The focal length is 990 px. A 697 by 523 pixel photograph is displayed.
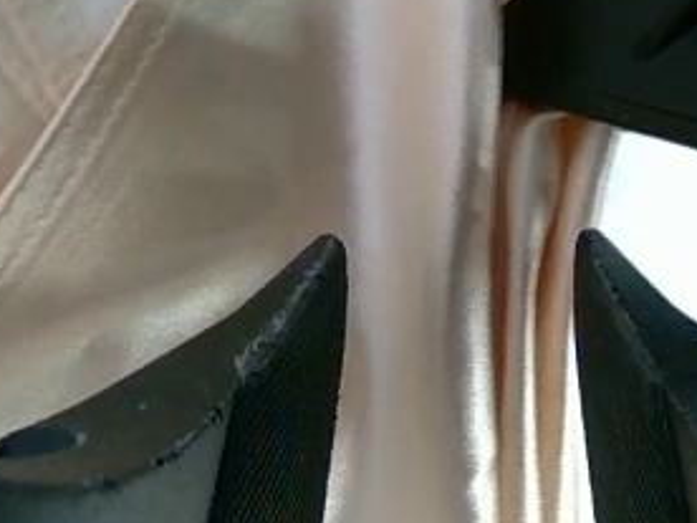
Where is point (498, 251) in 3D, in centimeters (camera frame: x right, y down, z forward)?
(2.6, -0.2, 17.0)

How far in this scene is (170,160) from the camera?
0.500ft

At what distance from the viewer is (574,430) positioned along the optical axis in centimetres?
18.3

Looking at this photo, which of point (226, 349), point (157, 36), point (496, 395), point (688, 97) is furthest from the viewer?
point (496, 395)

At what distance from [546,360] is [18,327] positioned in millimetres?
87

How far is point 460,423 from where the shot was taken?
0.554 feet

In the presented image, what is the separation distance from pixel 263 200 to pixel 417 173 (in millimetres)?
25

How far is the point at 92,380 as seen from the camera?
15.4 cm

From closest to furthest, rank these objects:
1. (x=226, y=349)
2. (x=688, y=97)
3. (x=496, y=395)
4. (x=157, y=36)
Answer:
(x=226, y=349) → (x=688, y=97) → (x=157, y=36) → (x=496, y=395)

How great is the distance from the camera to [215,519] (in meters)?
0.076

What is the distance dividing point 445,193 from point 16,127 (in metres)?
0.065

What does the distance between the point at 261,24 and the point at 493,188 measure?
47mm

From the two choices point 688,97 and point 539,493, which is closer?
point 688,97

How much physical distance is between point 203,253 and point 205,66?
2.9 cm

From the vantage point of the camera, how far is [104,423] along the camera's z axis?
0.285ft

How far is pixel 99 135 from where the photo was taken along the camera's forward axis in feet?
0.483

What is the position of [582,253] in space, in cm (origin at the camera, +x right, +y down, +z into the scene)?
(3.3, -0.1, 13.7)

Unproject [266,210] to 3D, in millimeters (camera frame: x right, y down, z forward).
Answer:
(-13, -8, 160)

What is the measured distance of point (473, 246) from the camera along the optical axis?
16.5 centimetres

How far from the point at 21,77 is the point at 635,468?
9.9 centimetres

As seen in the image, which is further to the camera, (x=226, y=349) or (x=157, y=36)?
(x=157, y=36)

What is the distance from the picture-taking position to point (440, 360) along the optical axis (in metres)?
0.167

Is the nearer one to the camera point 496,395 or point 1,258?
point 1,258
